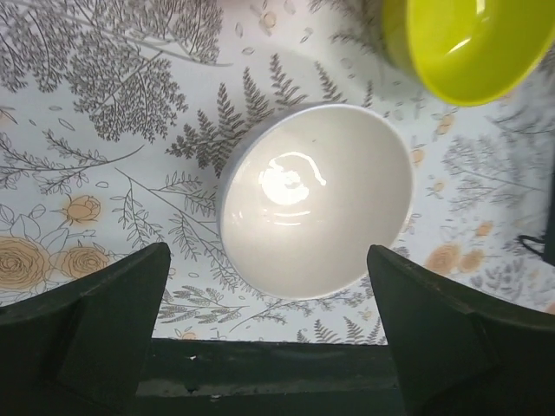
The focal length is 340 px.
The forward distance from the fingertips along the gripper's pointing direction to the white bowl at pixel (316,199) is 8.4 centimeters.
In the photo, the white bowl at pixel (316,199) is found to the right of the gripper.
